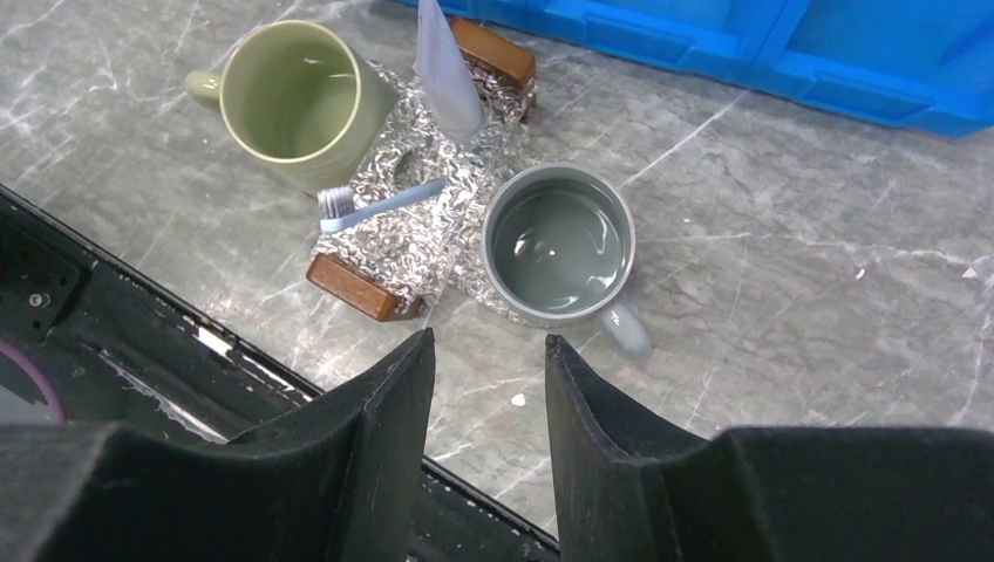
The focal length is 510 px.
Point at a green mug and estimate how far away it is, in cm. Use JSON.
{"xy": [298, 94], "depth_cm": 37.4}
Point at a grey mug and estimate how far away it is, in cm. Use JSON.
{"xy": [557, 219], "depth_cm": 36.1}
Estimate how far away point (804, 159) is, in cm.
37.2
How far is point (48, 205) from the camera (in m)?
0.416
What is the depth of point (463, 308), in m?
0.385
